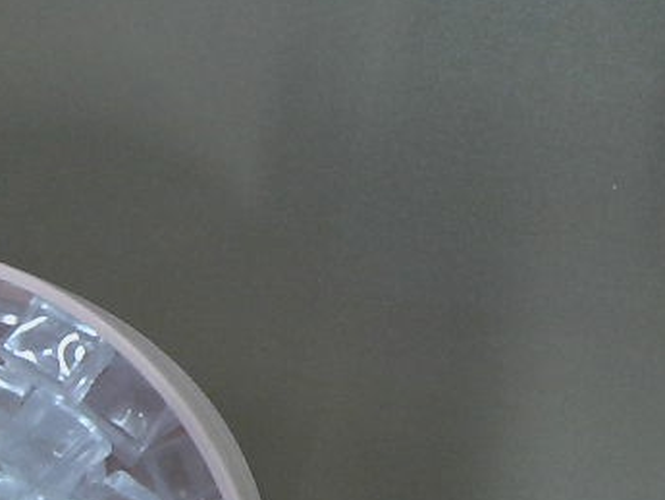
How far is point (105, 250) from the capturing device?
325mm

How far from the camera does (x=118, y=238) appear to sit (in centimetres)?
32.4

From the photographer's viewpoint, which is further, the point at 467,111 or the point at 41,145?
the point at 41,145

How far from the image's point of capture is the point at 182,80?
0.322 metres

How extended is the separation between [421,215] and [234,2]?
0.322 ft

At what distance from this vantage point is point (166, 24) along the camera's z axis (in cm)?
32.4

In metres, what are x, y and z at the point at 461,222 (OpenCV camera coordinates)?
(0.044, -0.009, 0.302)

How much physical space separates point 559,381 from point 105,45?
19.7cm

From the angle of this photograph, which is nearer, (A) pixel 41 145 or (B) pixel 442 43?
(B) pixel 442 43

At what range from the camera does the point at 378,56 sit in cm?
30.9

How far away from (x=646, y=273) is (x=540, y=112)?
0.211 ft

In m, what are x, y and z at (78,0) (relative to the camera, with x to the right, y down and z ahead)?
(-0.089, -0.087, 0.330)

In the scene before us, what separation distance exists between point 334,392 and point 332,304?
3.1cm

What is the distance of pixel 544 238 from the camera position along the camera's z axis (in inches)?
11.66

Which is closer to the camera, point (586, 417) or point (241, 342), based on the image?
point (586, 417)

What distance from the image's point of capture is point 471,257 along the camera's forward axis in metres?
0.301

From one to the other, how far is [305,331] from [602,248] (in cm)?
10.5

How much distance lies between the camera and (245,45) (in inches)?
12.52

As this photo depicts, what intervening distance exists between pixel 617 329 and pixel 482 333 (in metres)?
0.045

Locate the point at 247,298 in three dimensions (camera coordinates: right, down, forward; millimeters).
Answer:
(-29, 17, 315)

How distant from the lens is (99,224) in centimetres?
32.6
